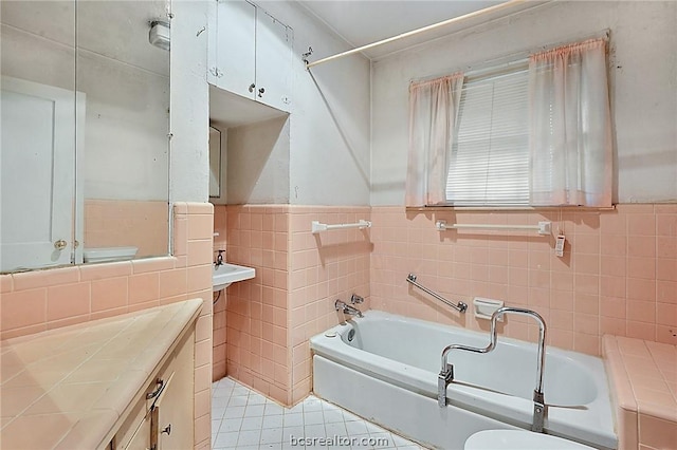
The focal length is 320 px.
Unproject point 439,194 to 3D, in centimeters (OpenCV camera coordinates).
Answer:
(77, -23, 243)

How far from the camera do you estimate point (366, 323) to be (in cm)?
256

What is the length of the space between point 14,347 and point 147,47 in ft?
4.15

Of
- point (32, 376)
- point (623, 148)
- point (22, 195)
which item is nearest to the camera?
point (32, 376)

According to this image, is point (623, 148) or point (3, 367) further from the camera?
point (623, 148)

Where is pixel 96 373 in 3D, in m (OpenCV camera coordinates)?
(-0.59, 0.36, 0.78)

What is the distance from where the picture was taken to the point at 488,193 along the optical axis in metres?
2.29

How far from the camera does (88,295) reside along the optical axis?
1168 mm

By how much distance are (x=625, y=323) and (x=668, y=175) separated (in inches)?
33.9

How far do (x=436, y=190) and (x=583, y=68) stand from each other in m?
1.13

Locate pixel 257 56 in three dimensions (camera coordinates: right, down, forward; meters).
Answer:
(-0.48, -1.00, 1.89)

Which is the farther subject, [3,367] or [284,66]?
[284,66]

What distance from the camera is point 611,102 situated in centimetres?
189

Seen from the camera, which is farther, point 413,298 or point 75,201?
point 413,298

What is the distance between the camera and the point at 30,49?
111 centimetres

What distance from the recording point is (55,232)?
118 centimetres

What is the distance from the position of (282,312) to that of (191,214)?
2.99ft

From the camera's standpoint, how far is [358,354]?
6.62 feet

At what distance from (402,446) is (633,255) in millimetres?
1693

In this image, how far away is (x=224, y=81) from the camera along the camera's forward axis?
5.65ft

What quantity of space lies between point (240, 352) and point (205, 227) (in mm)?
1229

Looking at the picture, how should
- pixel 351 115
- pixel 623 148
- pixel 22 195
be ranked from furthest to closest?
1. pixel 351 115
2. pixel 623 148
3. pixel 22 195

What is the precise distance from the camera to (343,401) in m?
2.07
